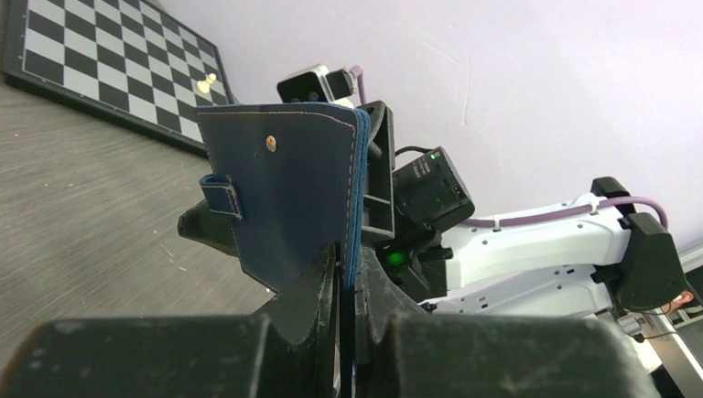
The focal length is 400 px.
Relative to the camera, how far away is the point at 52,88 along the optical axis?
0.407 metres

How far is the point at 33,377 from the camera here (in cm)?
3.0

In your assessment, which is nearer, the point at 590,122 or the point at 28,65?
the point at 28,65

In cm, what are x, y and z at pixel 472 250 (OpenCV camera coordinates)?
(11.8, 5.0, 38.5)

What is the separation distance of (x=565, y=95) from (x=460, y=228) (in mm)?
429

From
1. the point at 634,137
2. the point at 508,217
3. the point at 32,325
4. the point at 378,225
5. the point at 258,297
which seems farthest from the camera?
the point at 634,137

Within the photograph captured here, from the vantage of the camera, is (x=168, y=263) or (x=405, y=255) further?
(x=168, y=263)

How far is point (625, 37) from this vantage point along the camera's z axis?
637 mm

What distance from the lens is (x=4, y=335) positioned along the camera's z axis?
277 millimetres

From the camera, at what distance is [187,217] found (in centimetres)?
24.4

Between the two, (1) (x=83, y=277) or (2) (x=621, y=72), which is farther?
(2) (x=621, y=72)

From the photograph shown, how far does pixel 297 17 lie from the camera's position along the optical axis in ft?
2.352

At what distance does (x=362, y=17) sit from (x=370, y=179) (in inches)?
20.41

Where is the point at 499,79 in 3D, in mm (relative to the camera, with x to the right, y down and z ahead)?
(257, -208, 688)

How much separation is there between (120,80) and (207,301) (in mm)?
301

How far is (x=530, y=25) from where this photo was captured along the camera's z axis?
655 millimetres

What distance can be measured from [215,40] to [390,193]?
652 mm

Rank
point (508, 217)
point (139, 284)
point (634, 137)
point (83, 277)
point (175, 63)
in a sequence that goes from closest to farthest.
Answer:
point (83, 277) < point (139, 284) < point (508, 217) < point (175, 63) < point (634, 137)

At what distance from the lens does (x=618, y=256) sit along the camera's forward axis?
0.393 m

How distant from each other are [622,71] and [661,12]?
0.313ft

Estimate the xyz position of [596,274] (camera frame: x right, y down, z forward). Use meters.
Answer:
(0.264, 0.082, 0.423)

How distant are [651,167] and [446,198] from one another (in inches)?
22.28

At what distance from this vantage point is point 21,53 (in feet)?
1.311
